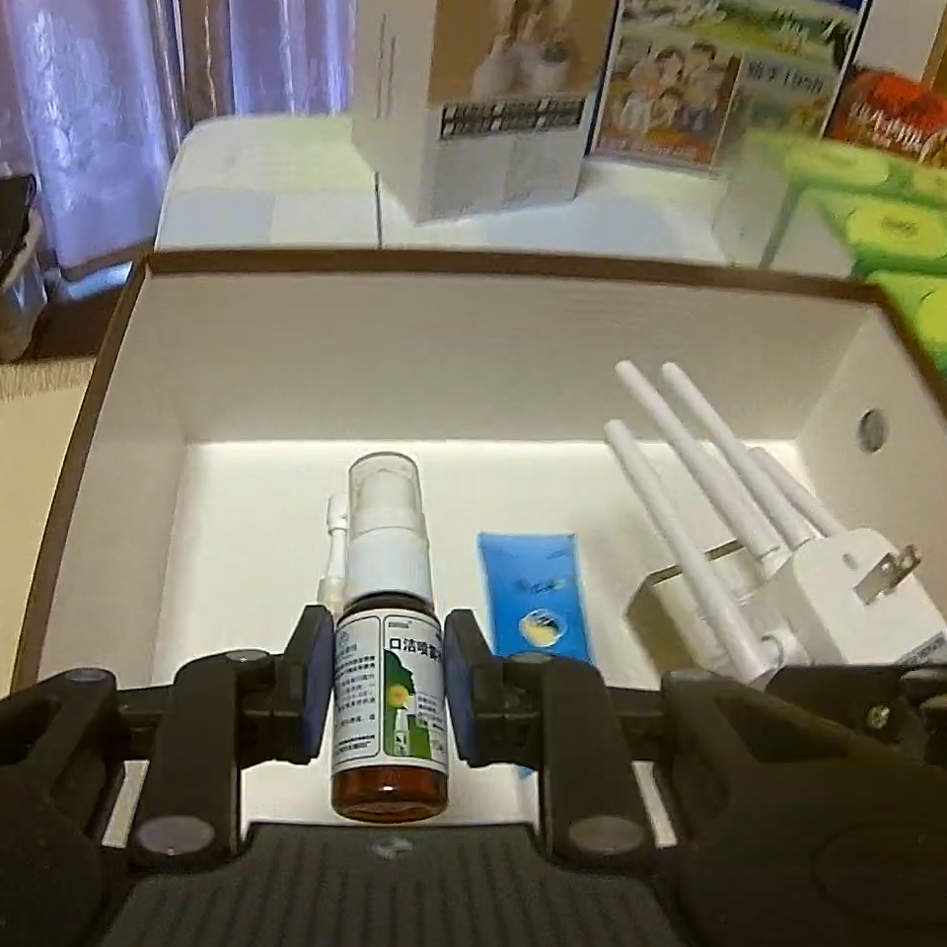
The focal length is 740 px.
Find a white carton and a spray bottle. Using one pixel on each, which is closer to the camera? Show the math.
White carton: at (476, 34), depth ≈ 39.4 cm
Spray bottle: at (390, 697), depth ≈ 12.5 cm
Compare the depths: 12.5 < 39.4
Answer: spray bottle
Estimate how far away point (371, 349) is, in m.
0.318
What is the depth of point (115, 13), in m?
1.183
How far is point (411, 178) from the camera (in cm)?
47.8
